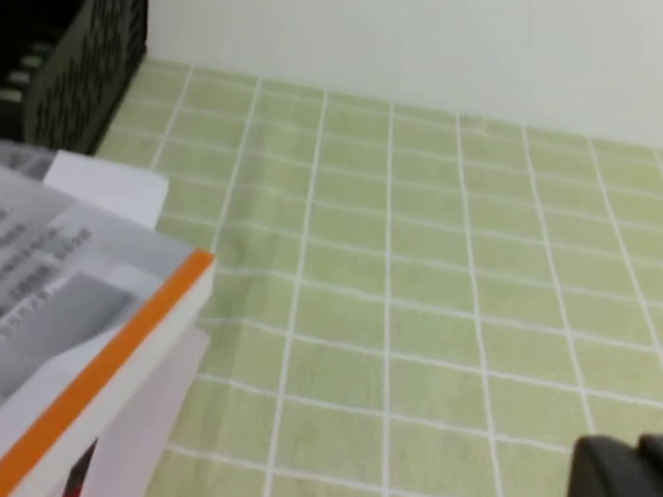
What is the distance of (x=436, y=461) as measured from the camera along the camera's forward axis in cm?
34.2

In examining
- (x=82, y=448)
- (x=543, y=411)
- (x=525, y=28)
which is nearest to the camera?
(x=82, y=448)

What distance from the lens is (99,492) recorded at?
0.28 meters

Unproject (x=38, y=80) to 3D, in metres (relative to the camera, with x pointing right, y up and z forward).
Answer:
(-0.115, 0.067, 0.329)

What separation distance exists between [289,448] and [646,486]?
24.5 cm

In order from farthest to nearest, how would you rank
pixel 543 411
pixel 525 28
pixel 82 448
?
pixel 525 28 → pixel 543 411 → pixel 82 448

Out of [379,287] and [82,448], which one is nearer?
[82,448]

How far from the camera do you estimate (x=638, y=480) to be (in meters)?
0.10

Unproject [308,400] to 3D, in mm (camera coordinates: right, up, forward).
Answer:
(-10, -64, 352)

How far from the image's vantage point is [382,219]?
0.46 m

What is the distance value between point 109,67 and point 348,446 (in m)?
0.25

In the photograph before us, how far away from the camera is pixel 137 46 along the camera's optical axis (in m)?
0.51

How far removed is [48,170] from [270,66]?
25.7 centimetres

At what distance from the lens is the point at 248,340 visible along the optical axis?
0.37m

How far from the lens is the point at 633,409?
0.39 meters

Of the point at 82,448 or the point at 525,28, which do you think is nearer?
the point at 82,448

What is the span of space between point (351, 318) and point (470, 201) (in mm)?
129

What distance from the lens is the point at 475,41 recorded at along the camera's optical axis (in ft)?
1.74

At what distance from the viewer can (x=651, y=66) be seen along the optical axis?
1.755 ft

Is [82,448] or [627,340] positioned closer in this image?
[82,448]

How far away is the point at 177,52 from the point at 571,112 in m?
0.26

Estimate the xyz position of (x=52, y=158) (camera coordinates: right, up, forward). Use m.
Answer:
(-0.107, 0.035, 0.320)

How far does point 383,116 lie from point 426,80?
0.04 metres
